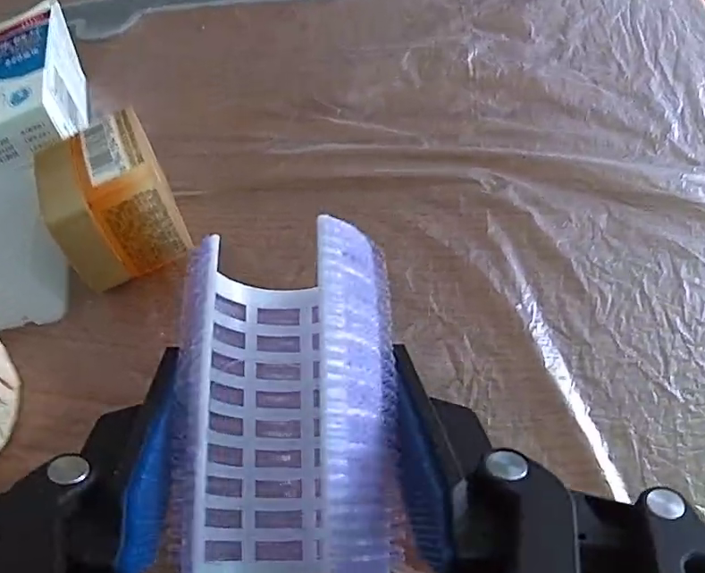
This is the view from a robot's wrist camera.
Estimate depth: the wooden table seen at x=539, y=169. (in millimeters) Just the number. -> 185
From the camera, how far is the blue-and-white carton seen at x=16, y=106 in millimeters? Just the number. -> 159
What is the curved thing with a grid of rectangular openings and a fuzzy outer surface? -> It looks like a plastic hair roller that has been cut or split open along its side.
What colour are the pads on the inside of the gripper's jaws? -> Blue
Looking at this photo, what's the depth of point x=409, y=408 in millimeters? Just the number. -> 100
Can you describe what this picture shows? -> A black gripper holds an open-sided purple hair roller above a brown wood-look surface covered in clear plastic, with some small boxes off to the left.
